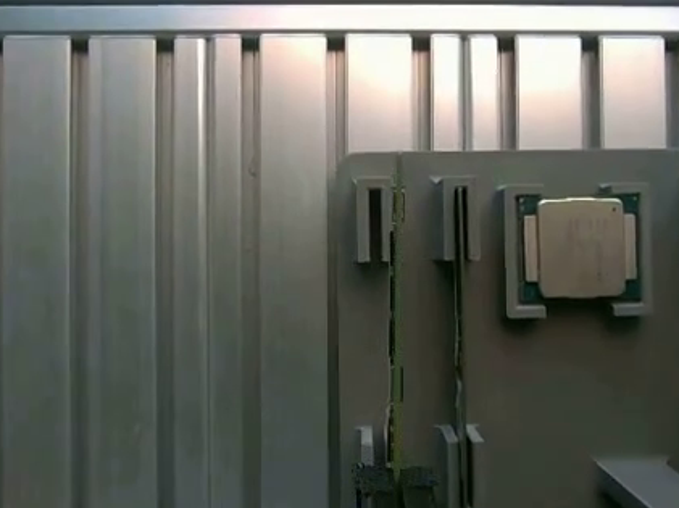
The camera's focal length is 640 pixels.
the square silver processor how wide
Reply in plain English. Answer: About 3.8 cm across.
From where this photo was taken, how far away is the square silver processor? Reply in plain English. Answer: Roughly 27.5 cm from the viewpoint.
